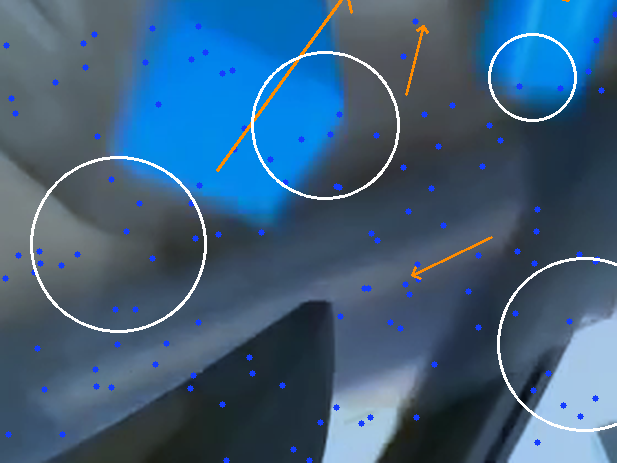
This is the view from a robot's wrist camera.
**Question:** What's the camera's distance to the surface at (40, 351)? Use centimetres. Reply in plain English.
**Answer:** Approximately 27 centimetres.

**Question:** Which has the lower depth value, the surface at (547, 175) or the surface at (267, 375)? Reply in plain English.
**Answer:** The surface at (267, 375) is closer to the camera.

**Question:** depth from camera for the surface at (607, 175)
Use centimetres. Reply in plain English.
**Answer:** That's 22 centimetres.

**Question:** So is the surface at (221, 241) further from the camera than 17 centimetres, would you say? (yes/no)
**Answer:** Yes.

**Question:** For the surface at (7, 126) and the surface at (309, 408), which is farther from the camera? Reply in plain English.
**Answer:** The surface at (7, 126) sits farther back.

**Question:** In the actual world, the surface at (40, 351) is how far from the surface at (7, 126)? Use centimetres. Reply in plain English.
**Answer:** I'd say 9 centimetres.

